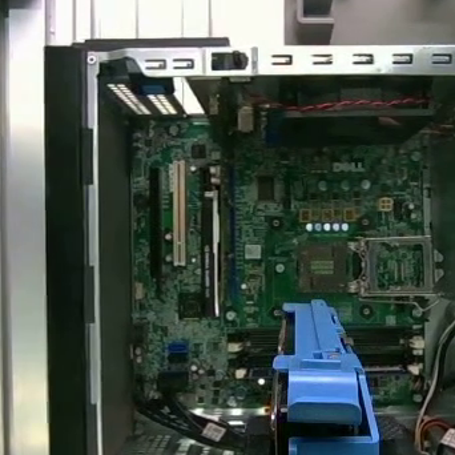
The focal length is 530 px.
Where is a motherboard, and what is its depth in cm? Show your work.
Position in the image: (250, 225)
Endpoints: (134, 263), (433, 260)
Span in the image = √((433 - 134)² + (263 - 260)²) = 299 px
Physical span ≈ 24.7 cm
Depth = focal length · physical span / span in the image = 530 · 24.7 / 299 = 43.8 cm
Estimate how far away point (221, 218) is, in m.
0.37
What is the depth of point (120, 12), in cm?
46.0
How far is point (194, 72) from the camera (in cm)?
28.6
